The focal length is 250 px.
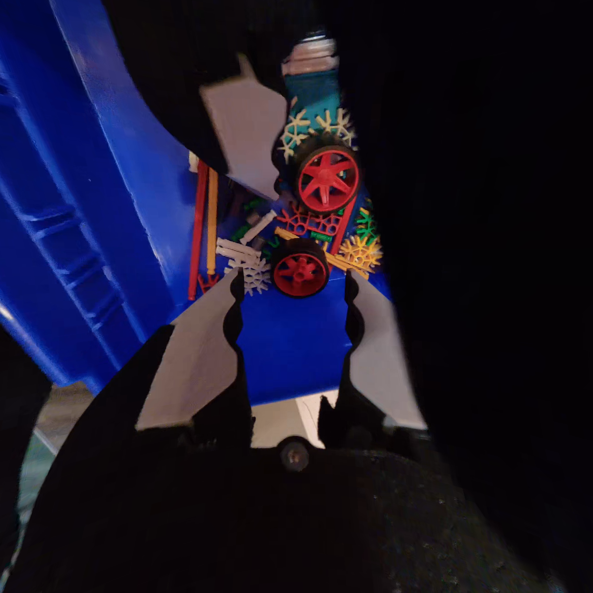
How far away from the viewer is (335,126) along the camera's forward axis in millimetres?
156

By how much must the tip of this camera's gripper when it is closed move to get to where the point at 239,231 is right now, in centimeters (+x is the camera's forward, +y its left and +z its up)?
(2.7, 4.2, 3.2)

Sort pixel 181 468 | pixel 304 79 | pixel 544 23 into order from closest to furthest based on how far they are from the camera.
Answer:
pixel 544 23 < pixel 181 468 < pixel 304 79

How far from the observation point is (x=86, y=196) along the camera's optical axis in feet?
0.416

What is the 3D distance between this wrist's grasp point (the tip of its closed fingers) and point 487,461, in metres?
0.122

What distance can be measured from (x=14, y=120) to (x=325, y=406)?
30.7cm

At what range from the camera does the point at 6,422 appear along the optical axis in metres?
0.156

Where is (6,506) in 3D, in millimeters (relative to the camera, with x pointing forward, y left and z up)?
(188, 219, -159)

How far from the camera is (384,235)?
0.223 ft

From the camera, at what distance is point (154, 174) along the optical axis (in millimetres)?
160

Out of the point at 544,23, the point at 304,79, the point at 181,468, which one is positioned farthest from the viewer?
the point at 304,79

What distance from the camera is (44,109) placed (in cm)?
10.9

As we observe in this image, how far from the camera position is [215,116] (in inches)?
2.89

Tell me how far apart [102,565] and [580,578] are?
0.227 ft

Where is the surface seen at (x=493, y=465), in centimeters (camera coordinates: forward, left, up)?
(4.2, -3.3, -2.8)

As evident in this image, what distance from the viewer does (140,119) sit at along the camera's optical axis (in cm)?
14.7

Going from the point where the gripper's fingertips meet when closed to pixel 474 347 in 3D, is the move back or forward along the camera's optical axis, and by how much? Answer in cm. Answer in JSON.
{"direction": "back", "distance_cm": 11.2}

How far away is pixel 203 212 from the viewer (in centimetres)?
17.0

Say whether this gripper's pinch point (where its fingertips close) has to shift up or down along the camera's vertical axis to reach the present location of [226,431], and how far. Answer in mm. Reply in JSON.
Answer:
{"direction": "down", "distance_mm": 47}

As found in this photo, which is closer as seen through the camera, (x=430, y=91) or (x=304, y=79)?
(x=430, y=91)

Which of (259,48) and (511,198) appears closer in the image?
(511,198)

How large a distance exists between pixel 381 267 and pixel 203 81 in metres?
0.172

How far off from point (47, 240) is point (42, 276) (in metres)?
0.016

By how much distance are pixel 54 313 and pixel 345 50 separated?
0.174 m

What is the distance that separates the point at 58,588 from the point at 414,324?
7.0 cm

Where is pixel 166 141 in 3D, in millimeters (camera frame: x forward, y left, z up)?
(153, 80, 96)

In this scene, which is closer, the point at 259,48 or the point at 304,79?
the point at 259,48
